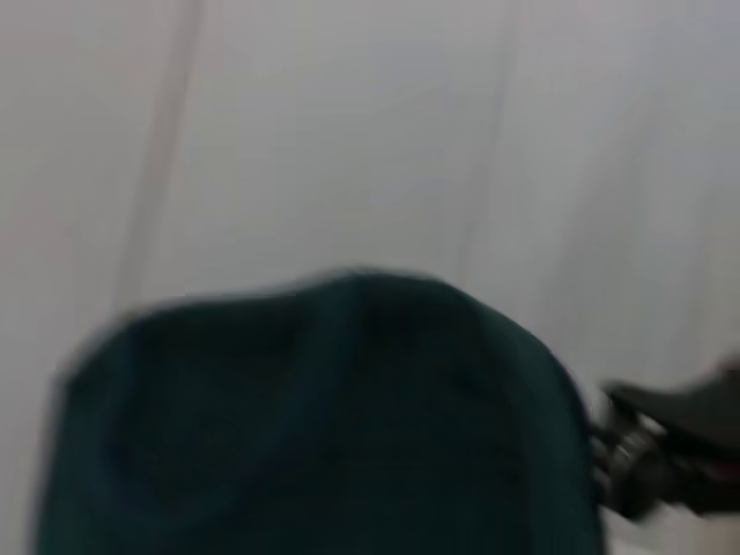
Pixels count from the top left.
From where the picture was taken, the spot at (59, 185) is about 44.8 cm away.
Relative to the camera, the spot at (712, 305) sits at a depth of 127.2 cm.
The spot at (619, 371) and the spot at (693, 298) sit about 27.7 cm from each other.
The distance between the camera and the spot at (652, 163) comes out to 104.8 cm.
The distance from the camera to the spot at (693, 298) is 120.4 cm.
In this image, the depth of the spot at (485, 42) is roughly 75.0 cm.
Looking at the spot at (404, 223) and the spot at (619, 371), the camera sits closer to the spot at (404, 223).
